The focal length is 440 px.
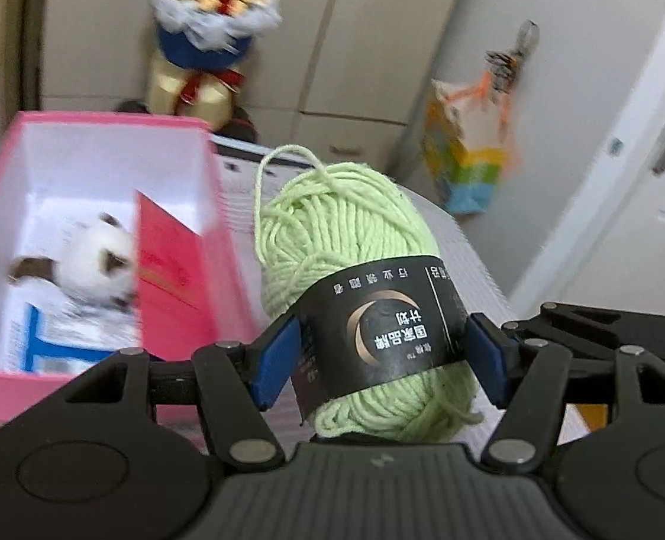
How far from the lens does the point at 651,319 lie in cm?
16.0

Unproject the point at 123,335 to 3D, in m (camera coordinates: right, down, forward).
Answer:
(-0.165, 0.054, 0.320)

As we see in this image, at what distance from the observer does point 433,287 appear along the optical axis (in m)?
0.15

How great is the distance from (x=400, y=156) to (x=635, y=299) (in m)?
0.84

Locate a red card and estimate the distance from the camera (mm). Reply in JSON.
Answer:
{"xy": [167, 262], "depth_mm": 361}

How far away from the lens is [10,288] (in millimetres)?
322

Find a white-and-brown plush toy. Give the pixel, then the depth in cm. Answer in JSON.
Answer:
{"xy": [90, 262], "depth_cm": 30.7}

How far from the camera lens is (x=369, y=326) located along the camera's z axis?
141 mm

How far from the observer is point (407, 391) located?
0.14 metres

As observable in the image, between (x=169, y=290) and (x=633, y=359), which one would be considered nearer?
(x=633, y=359)

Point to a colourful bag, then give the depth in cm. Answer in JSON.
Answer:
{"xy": [465, 150], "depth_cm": 81.9}

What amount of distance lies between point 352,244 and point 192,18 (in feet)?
2.21

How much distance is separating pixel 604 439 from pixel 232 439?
60mm

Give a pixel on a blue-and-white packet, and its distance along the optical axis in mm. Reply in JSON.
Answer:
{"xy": [60, 335], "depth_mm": 291}

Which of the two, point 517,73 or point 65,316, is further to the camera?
point 517,73

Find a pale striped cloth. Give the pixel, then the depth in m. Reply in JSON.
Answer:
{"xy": [468, 269], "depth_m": 0.568}

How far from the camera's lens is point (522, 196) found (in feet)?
2.79

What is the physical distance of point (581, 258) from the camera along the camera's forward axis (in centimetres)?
84.3

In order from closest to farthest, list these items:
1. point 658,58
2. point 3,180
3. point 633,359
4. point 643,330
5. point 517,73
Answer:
1. point 633,359
2. point 643,330
3. point 3,180
4. point 658,58
5. point 517,73

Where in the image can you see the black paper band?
(380,328)

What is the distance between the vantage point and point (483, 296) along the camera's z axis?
0.53 metres

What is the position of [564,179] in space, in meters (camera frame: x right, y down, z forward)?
(0.438, -0.165, 0.741)

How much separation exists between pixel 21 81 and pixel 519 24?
108.3cm
